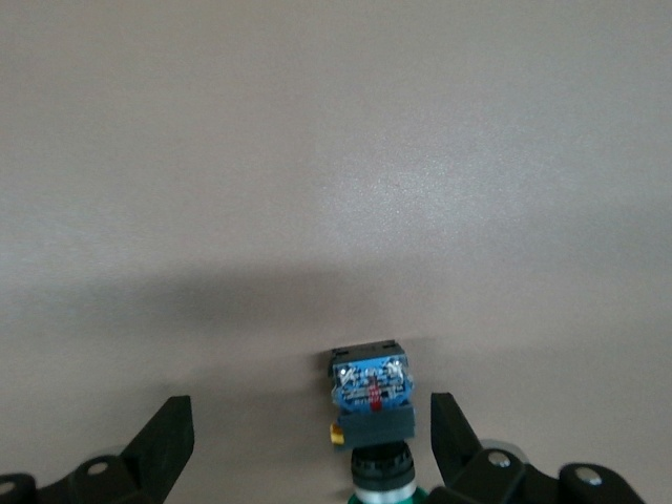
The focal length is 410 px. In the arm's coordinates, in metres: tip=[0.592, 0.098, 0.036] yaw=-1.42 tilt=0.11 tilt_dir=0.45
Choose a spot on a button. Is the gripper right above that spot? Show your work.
Button: pixel (373, 404)
Where the gripper would land: (319, 371)
Error right in the picture: about 0.026 m
Error up in the picture: about -0.007 m
Picture right, in the arm's axes = (cos(yaw), sin(yaw)) = (cos(-1.42), sin(-1.42)) = (0.150, -0.989)
Picture up, in the arm's axes = (-sin(yaw), cos(yaw)) = (0.989, 0.150)
Move = error right * picture right + error up * picture up = 0.026 * (0.150, -0.989) + (-0.007) * (0.989, 0.150) = (-0.003, -0.027) m
Target = tip + move = (0.592, 0.098) + (-0.003, -0.027) = (0.589, 0.071) m
Length of the move = sqrt((-0.003)^2 + (-0.027)^2) = 0.027 m
Lined up (within 0.02 m)? 0.027 >= 0.02, so no
